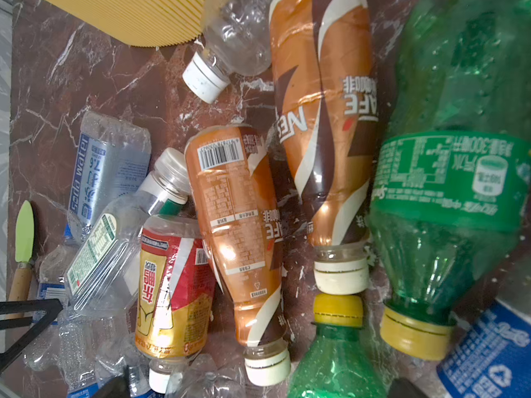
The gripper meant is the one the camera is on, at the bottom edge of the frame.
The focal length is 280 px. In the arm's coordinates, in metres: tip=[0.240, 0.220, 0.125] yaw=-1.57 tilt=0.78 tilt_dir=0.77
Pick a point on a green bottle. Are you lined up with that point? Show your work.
Green bottle: pixel (480, 41)
Spot straight below the gripper: (335, 329)
Gap right in the picture ≈ 0.069 m
Gap up in the picture ≈ 0.121 m
Picture right, in the arm's axes = (cos(yaw), sin(yaw)) = (cos(-1.57), sin(-1.57)) = (0.001, -1.000)
Picture up, in the arm's axes = (-sin(yaw), cos(yaw)) = (1.000, 0.001)
Move = gap right × picture right + gap up × picture up = 0.069 × (0.001, -1.000) + 0.121 × (1.000, 0.001) = (0.121, -0.069) m
Target = tip + move = (0.240, 0.220) + (0.121, -0.069) = (0.361, 0.151) m
Distance to move = √(0.121² + (-0.069)²) = 0.139 m
Lined up (within 0.02 m)? 0.139 ≥ 0.02, so no
